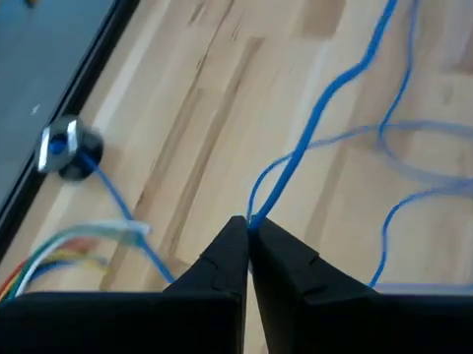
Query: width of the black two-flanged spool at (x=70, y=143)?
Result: Somewhere near 7.0 cm.
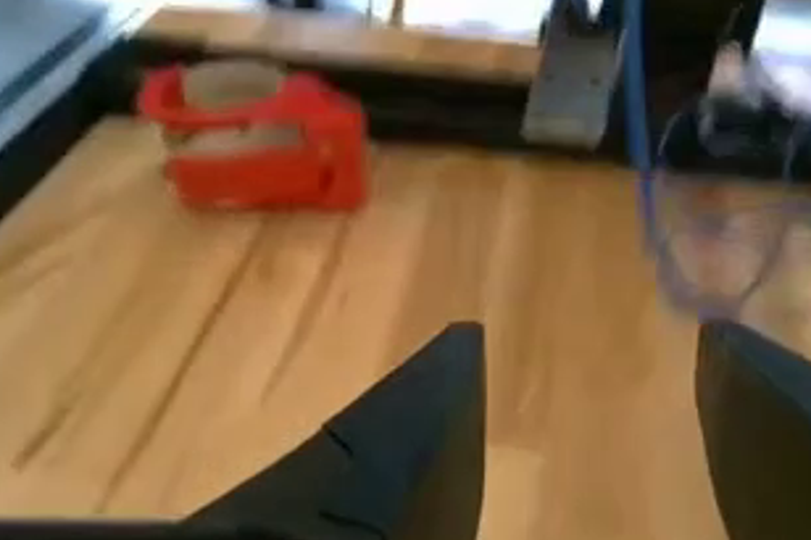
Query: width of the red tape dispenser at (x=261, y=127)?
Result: Somewhere near 10.7 cm.
